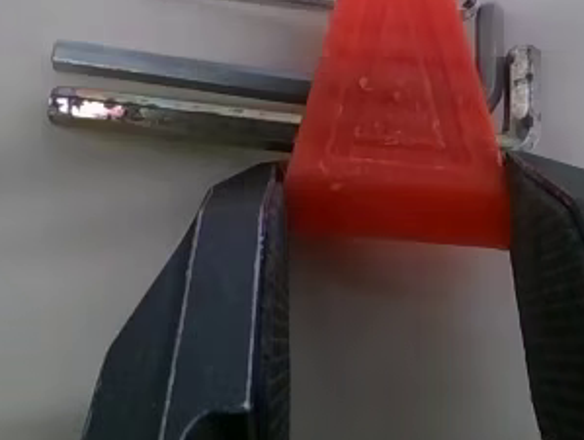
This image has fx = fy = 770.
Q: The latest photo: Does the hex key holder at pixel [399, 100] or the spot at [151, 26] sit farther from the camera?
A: spot at [151, 26]
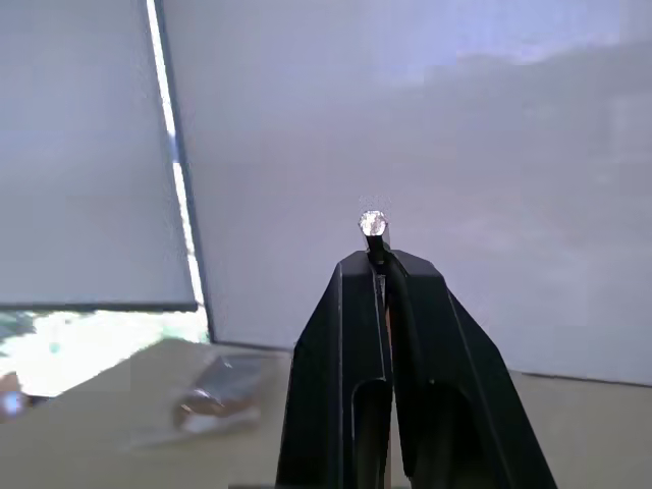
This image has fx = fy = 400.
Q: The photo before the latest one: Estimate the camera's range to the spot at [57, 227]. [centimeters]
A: 10.8
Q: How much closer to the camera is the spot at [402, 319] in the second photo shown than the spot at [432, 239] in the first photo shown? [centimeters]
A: 2.2
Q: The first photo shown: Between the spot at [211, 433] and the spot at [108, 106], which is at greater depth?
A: spot at [108, 106]
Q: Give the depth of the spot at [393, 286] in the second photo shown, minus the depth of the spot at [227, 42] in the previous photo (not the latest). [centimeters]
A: -4.3
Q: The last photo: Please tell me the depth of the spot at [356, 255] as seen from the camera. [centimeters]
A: 9.6
